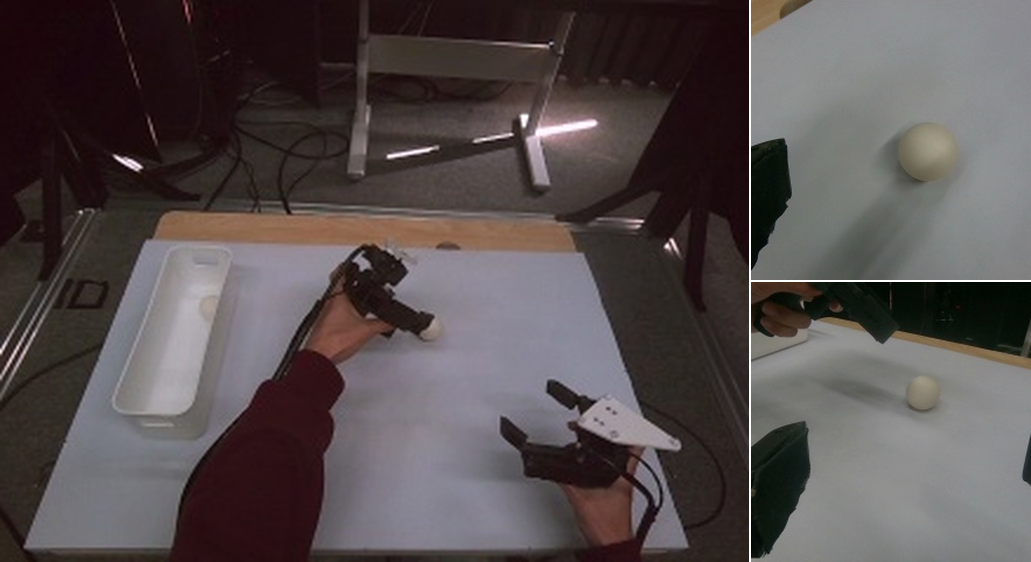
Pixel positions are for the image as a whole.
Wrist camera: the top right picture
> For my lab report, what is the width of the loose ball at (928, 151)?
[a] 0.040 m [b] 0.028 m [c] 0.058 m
[a] 0.040 m
